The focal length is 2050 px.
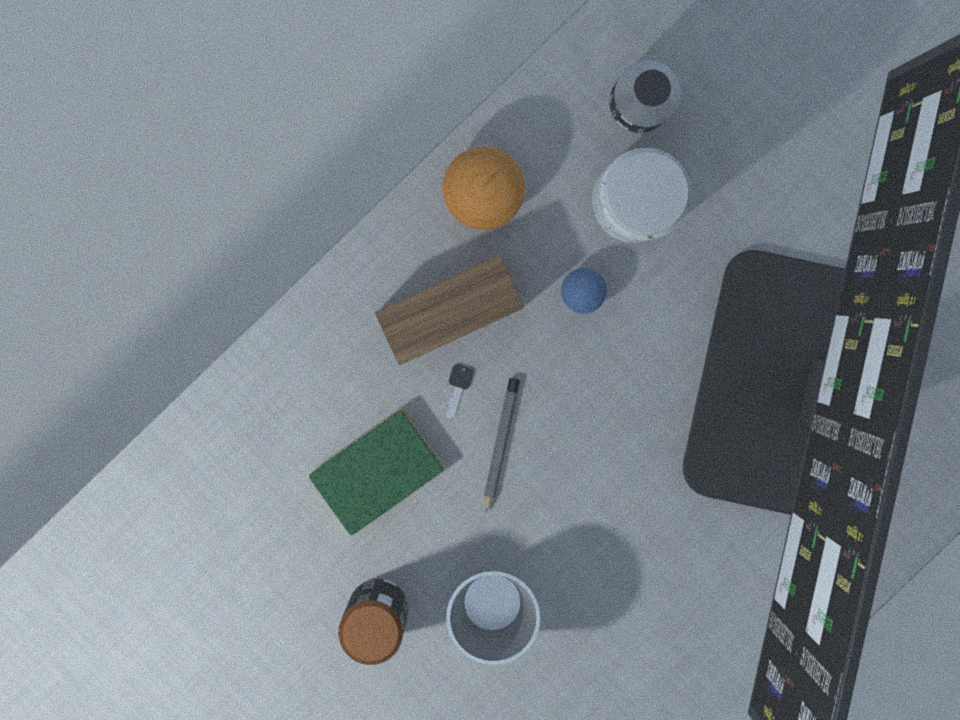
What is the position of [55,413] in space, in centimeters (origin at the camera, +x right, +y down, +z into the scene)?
(-53.0, 6.7, 255.5)

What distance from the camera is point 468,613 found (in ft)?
5.89

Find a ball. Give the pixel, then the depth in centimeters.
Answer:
(584,290), 175.0 centimeters

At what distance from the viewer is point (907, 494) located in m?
1.80

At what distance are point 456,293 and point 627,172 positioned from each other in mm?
189

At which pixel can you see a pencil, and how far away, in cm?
(501, 441), 178.5 cm

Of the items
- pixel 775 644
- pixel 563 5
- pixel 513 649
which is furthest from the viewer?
pixel 563 5

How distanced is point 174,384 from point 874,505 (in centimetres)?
135.8

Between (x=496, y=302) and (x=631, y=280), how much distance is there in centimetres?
13.4

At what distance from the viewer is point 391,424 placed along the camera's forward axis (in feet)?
5.81

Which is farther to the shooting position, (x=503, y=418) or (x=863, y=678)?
(x=863, y=678)

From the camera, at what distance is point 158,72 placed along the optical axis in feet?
8.34

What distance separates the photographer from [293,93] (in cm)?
254.2

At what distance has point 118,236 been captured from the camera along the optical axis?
254.8 cm

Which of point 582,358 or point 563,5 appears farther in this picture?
point 563,5

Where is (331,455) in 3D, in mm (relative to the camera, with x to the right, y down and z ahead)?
(-130, 84, 1795)

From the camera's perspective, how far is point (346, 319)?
1.79 meters

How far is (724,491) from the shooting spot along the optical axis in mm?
1786

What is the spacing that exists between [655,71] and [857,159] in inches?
9.44
